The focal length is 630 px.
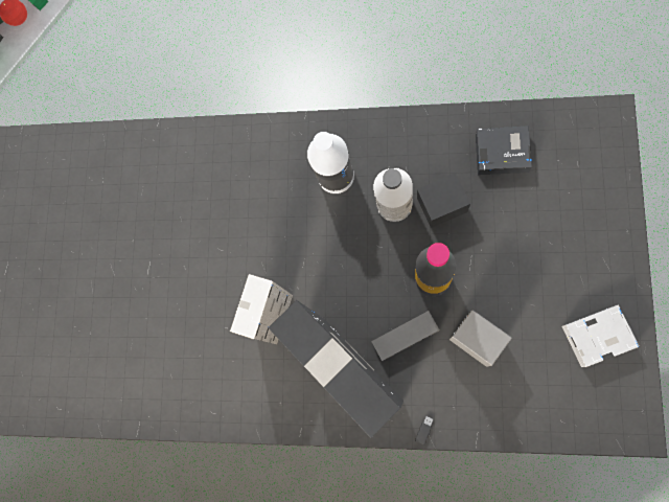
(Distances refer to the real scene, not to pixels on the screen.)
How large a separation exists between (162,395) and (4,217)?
0.486 meters

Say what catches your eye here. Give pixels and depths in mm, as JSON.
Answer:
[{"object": "bottle", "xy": [393, 195], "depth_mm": 999}, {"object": "box", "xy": [503, 150], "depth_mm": 1092}, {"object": "block", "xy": [480, 339], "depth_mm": 988}]

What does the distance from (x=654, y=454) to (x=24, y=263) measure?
1.152m

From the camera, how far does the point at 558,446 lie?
40.04 inches

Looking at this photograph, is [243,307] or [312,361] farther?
[243,307]

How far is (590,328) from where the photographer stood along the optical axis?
40.07 inches

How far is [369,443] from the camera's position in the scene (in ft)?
3.450

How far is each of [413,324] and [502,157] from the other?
0.325 m

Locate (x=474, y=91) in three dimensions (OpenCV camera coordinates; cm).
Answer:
(39.6, -45.3, 180.3)

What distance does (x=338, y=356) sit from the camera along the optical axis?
0.817m

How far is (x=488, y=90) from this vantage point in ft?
5.901

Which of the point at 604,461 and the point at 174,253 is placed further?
the point at 604,461

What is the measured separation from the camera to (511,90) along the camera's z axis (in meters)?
1.791

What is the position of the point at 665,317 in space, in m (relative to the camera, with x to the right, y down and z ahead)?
(0.837, 0.168, 1.625)

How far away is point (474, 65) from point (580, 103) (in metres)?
0.748

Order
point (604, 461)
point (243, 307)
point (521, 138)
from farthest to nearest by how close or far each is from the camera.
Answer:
point (604, 461)
point (521, 138)
point (243, 307)

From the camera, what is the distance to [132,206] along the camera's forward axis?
3.897ft

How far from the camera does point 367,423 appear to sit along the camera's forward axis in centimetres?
79.7
